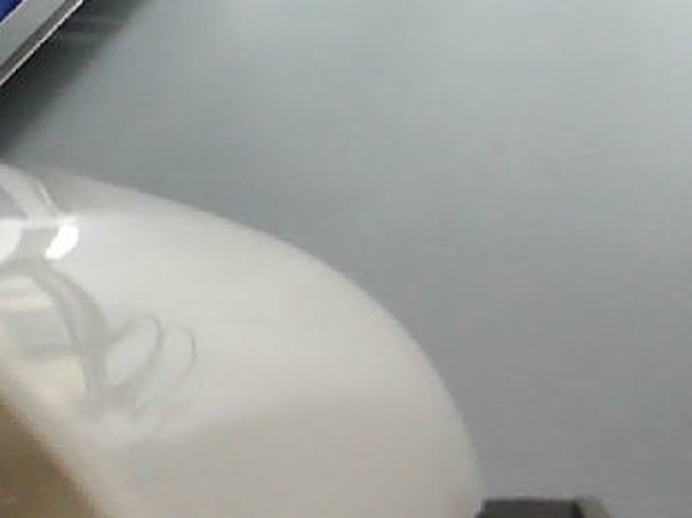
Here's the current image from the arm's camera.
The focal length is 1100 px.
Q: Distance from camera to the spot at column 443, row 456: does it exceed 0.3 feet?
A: yes
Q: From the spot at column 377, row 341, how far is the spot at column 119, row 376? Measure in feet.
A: 0.2 feet
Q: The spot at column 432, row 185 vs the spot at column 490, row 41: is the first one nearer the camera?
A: yes
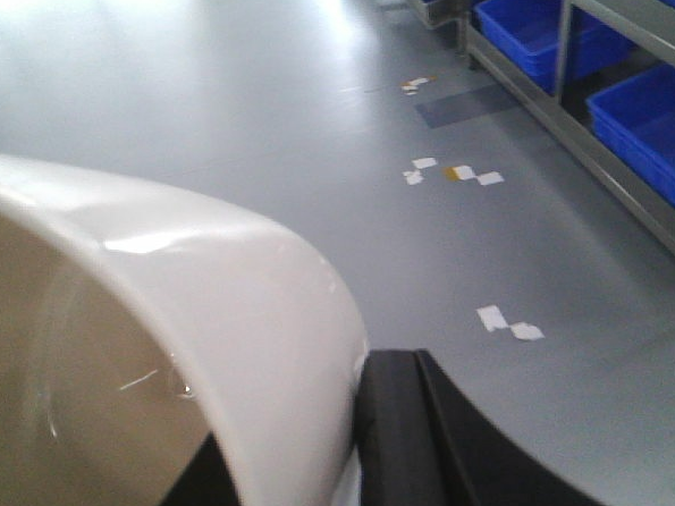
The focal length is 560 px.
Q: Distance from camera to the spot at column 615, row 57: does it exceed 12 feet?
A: no
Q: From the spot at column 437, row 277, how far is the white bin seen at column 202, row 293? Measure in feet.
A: 4.5 feet
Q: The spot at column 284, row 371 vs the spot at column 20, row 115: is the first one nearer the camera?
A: yes
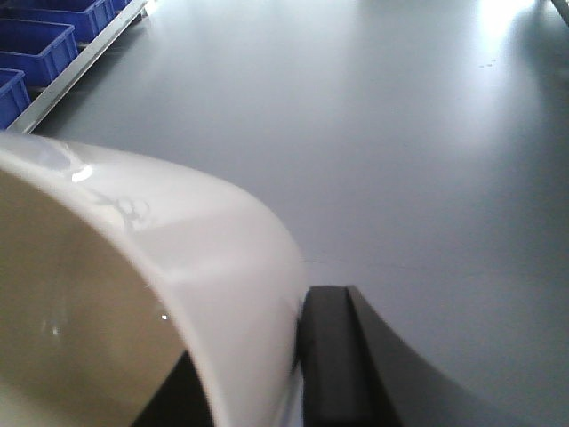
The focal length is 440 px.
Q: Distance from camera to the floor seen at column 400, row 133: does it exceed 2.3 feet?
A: yes
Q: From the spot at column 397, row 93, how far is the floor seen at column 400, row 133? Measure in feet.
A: 1.0 feet
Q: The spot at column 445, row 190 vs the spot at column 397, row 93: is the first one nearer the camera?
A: yes
